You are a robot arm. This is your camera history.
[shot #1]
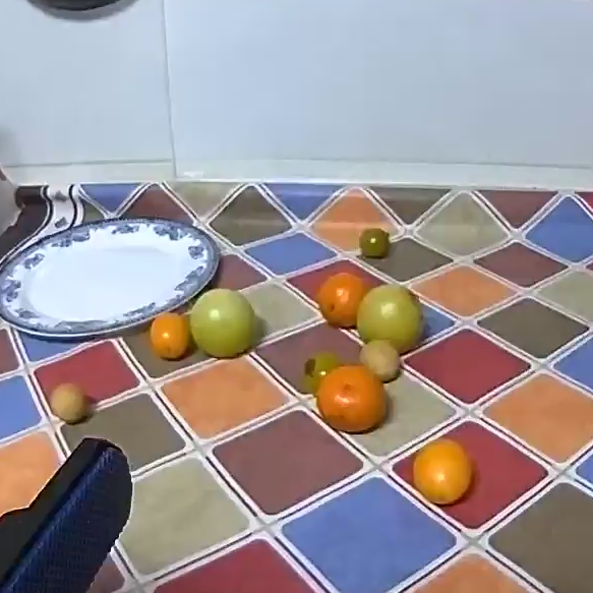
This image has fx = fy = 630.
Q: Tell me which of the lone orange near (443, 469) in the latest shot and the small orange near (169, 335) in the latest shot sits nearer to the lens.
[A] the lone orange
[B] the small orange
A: [A] the lone orange
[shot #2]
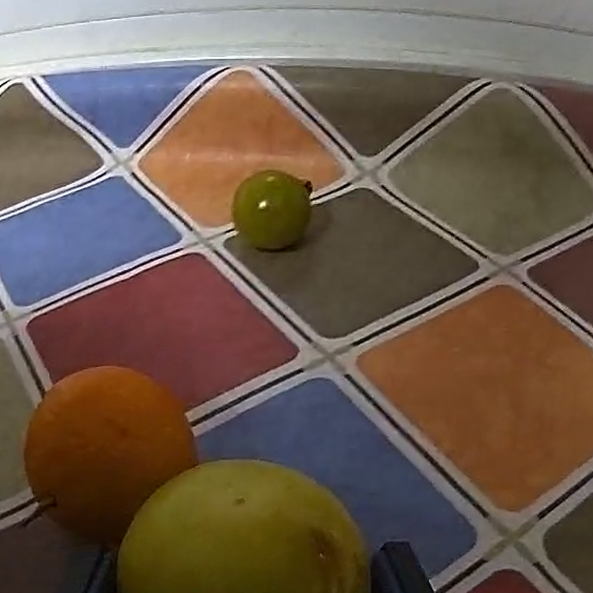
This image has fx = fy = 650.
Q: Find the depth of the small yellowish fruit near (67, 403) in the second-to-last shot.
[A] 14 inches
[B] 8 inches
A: [A] 14 inches
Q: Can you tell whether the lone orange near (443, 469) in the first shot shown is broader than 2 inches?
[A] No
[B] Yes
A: [A] No
